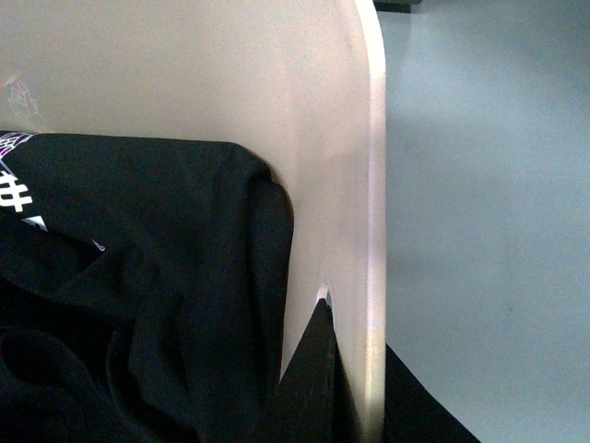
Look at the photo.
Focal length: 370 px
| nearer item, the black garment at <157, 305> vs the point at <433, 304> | black garment at <157, 305> |
